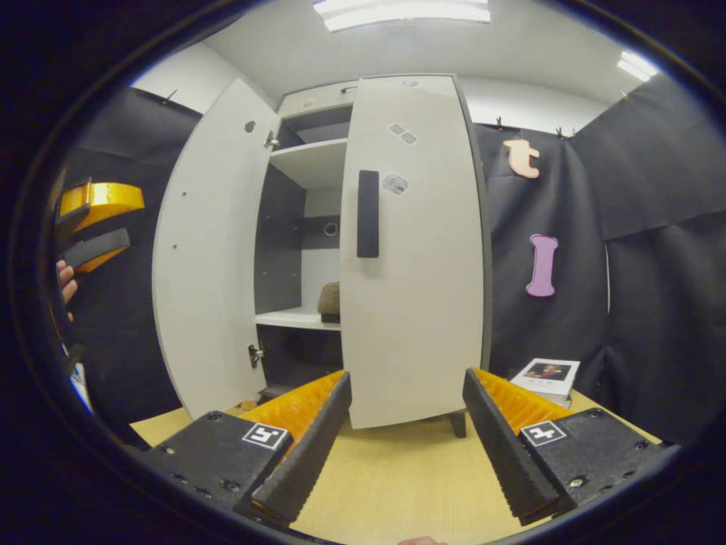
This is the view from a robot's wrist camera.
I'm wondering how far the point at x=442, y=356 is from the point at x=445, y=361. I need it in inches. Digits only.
0.5
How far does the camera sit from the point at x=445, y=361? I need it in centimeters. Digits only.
36.7
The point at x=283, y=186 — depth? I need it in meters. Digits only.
0.635
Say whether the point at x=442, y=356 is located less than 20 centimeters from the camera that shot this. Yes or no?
no
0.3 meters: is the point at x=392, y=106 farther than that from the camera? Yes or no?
yes
